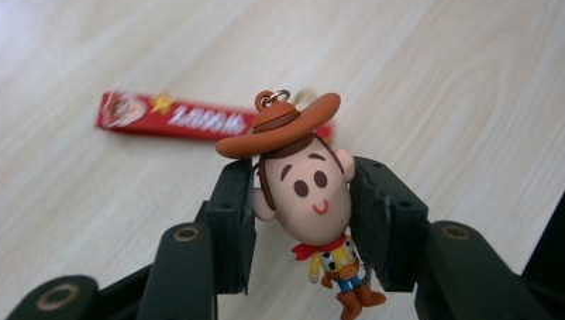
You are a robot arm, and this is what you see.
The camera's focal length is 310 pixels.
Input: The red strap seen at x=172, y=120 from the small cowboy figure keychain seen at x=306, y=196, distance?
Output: Roughly 79 mm
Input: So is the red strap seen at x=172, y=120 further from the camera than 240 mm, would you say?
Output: No
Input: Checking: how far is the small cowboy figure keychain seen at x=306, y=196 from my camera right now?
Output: Roughly 76 mm
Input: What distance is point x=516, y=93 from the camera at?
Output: Roughly 157 mm
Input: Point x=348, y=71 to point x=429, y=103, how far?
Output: Roughly 43 mm
